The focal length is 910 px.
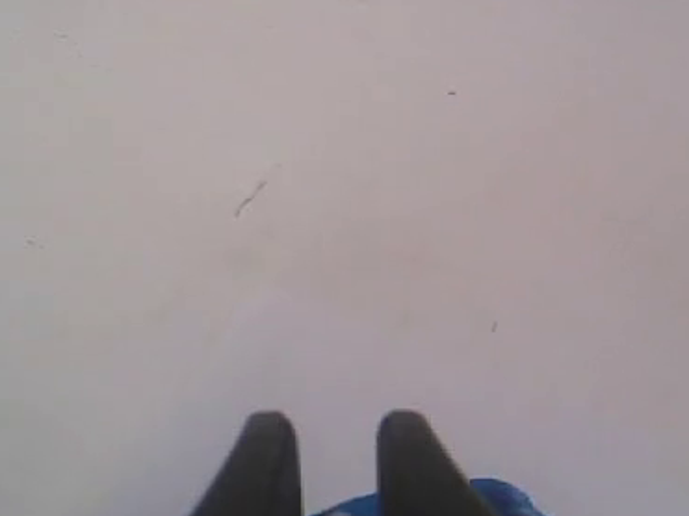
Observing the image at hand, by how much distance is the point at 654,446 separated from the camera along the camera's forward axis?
14.41 inches

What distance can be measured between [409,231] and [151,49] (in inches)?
9.69

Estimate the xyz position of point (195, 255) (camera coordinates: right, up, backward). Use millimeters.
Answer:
(-76, 1, -468)

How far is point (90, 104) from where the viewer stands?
1.860ft

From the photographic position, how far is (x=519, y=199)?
46.6 cm

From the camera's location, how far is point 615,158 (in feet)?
1.563

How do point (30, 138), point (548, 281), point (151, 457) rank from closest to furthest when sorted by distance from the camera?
point (151, 457) → point (548, 281) → point (30, 138)

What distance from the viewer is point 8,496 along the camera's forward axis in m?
0.386

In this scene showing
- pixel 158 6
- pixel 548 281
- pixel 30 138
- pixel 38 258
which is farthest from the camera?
pixel 158 6

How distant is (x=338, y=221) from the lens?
0.471 metres

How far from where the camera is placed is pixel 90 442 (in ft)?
1.309

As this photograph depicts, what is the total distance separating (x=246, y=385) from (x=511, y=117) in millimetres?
216

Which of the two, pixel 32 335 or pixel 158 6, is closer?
pixel 32 335

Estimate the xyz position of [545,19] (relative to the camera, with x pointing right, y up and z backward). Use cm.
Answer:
(12.3, 14.7, -56.6)

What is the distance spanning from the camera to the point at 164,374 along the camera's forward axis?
16.48 inches

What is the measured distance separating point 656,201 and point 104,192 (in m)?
0.292

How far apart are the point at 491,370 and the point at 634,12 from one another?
27.8 centimetres

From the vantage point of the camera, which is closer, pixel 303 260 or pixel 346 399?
pixel 346 399

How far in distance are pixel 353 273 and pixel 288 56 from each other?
0.626 feet

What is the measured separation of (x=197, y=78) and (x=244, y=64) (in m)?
0.031

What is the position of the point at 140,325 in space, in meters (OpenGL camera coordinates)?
(-0.099, -0.033, -0.440)

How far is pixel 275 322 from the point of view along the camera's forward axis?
1.417ft

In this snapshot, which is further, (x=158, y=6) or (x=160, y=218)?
(x=158, y=6)
